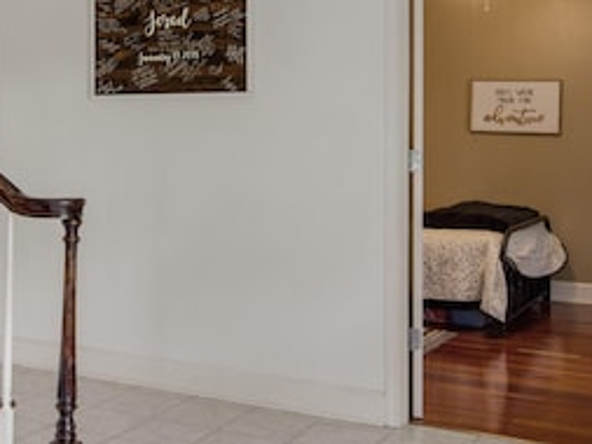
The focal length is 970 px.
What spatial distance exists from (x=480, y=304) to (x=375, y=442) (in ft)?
7.29

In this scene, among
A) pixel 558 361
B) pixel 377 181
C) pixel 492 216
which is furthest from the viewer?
pixel 492 216

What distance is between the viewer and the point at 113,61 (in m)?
4.53

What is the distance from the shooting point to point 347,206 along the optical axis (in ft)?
13.7

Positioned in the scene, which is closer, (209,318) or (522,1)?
(209,318)

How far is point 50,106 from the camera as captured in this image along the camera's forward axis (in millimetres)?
4721

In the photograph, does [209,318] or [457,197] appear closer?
[209,318]

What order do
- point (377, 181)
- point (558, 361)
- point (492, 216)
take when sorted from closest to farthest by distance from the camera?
point (377, 181), point (558, 361), point (492, 216)

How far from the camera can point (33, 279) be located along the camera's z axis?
4846 mm

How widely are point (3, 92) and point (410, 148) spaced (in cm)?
209

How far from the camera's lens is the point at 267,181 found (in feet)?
14.1

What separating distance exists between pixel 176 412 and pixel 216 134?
1228 mm

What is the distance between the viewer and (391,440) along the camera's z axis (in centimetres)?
404

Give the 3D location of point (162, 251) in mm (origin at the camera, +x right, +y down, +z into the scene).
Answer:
(-623, 137, 4544)

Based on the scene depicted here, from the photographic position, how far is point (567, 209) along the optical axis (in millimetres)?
7220

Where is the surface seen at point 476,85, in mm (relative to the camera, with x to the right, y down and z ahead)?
(1298, -1017, 7418)

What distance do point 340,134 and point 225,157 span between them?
55 centimetres

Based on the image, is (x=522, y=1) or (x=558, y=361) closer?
(x=558, y=361)

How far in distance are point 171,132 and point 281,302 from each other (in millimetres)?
922

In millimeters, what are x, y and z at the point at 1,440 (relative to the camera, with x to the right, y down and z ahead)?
(-902, 673, 2955)

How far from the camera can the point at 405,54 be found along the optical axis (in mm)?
4077

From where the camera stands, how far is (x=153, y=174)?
453 cm

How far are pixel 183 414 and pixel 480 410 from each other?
129 centimetres
